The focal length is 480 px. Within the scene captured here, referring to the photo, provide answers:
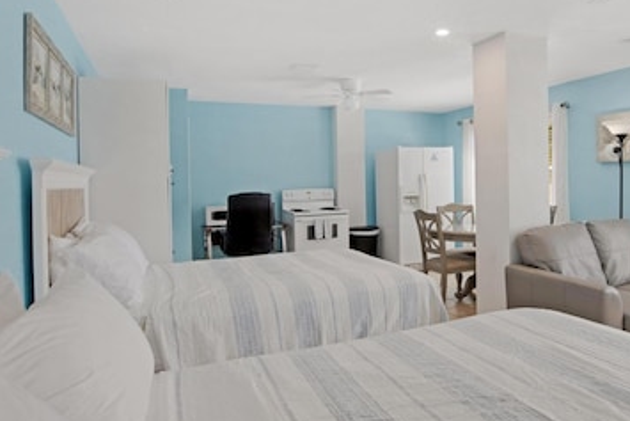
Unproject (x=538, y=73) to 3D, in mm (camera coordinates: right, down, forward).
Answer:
(1746, -1064, 3410)

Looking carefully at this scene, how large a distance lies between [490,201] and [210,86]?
3.56 meters

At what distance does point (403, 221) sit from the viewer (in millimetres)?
6661

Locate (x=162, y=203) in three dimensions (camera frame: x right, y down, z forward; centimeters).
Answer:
(-113, -7, 391)

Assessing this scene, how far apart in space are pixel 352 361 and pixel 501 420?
57 centimetres

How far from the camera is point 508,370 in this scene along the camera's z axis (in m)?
1.44

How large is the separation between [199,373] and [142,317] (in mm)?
805

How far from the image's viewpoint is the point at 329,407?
1.32 metres

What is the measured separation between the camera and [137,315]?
2.35 meters

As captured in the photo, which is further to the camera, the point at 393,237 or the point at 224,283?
the point at 393,237

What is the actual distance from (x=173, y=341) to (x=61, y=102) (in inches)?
62.7

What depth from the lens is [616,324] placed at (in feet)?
8.40

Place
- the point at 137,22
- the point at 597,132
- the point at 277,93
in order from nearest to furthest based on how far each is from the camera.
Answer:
the point at 137,22 → the point at 597,132 → the point at 277,93

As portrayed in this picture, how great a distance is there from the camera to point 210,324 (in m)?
2.38

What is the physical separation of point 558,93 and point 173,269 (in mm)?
4590

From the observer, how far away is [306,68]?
4.73 meters

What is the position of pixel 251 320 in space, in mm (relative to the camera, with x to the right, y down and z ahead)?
(-287, 532, 2444)

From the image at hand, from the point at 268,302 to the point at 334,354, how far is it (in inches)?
34.0

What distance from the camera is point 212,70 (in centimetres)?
486

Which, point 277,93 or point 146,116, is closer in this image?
point 146,116

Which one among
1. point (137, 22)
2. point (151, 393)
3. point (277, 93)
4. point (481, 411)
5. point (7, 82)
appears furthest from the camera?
point (277, 93)

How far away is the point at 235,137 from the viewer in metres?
6.79

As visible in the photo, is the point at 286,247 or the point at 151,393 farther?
the point at 286,247
